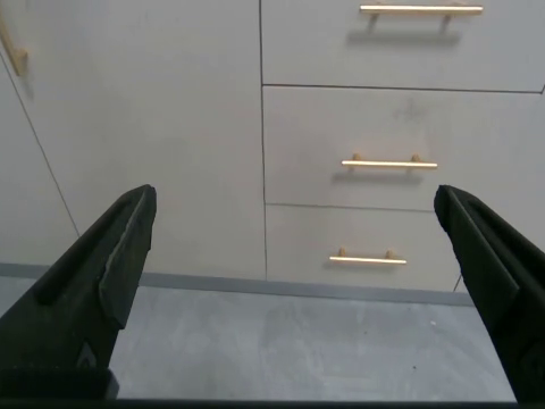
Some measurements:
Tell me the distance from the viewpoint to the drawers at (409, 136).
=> About 58.2 centimeters.
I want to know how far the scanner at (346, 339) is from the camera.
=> I can't spot any scanner.
